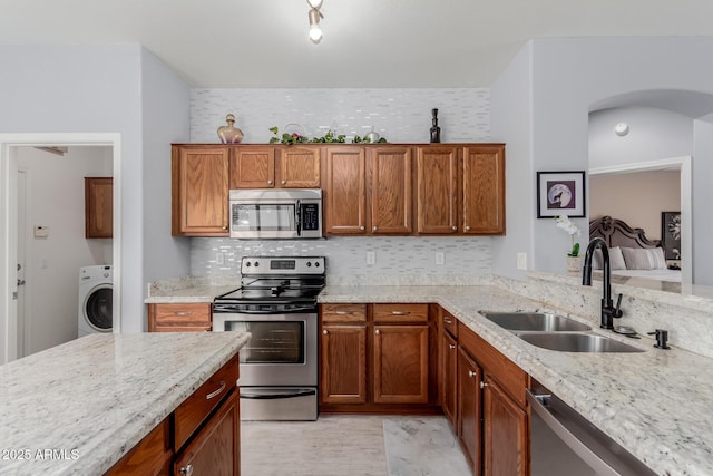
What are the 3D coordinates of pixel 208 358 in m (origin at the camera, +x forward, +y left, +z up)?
(1.13, 0.48, -0.39)

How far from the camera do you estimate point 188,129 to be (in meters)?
3.29

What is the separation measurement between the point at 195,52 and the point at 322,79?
1036mm

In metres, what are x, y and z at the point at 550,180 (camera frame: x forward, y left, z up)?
(2.47, -1.39, 0.41)

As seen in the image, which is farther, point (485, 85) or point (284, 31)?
point (485, 85)

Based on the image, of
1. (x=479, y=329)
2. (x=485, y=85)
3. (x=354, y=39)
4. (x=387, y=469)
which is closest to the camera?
(x=479, y=329)

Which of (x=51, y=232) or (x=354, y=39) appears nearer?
(x=354, y=39)

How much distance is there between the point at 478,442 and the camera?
178 centimetres

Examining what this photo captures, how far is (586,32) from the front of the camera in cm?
242

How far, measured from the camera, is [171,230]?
9.71 feet

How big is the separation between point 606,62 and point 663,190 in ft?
15.3

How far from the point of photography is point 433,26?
7.66ft

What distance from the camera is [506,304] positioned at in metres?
2.28

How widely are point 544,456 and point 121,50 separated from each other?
11.6 feet

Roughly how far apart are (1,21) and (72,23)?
0.45m

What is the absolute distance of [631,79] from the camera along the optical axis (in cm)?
248

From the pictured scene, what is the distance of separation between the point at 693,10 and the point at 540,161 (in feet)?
4.02

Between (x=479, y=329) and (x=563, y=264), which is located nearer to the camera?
(x=479, y=329)

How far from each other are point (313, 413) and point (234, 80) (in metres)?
2.90

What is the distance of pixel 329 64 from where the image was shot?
9.29 feet

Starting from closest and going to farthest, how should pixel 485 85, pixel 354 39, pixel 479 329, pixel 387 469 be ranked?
pixel 479 329
pixel 387 469
pixel 354 39
pixel 485 85

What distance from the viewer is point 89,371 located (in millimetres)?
1005

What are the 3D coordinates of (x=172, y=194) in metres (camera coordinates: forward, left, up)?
(2.96, 1.58, 0.37)
